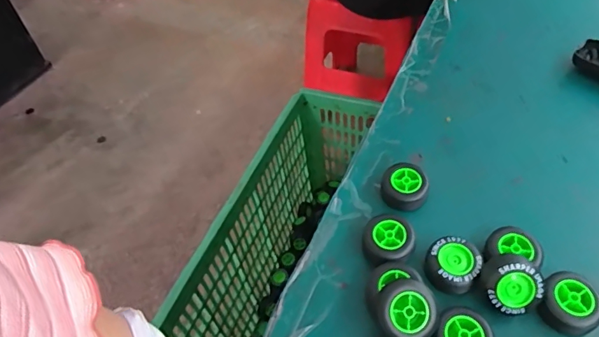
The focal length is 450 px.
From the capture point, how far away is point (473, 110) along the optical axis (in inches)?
20.86

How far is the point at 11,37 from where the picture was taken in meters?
1.69

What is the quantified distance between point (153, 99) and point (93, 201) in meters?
0.46

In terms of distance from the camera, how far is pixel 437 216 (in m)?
0.45

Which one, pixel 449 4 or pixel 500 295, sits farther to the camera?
pixel 449 4

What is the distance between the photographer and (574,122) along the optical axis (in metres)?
0.50

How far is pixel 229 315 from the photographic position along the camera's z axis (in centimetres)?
92.4

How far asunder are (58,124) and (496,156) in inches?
60.34

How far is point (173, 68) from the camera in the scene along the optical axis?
1720 millimetres

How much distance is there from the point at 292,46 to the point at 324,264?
1.44 meters

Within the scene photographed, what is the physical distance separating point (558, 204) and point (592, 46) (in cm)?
25.1

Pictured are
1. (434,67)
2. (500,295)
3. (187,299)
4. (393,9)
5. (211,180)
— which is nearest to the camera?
(500,295)

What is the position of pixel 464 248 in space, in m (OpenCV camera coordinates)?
(0.150, 0.072, 0.399)

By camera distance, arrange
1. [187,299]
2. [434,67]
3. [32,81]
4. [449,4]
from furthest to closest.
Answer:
[32,81] → [187,299] → [449,4] → [434,67]

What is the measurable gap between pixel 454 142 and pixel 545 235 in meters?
0.14

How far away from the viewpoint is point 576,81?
0.54 metres

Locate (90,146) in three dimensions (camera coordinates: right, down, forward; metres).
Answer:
(-0.678, -0.075, 1.533)

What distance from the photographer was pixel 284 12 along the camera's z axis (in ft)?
6.68

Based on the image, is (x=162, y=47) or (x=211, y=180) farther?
(x=162, y=47)

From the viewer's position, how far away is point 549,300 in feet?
1.19

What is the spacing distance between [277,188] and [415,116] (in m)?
0.52

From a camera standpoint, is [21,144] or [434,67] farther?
[21,144]

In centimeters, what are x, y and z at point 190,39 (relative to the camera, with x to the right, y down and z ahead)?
(-42.9, -51.7, 180.2)
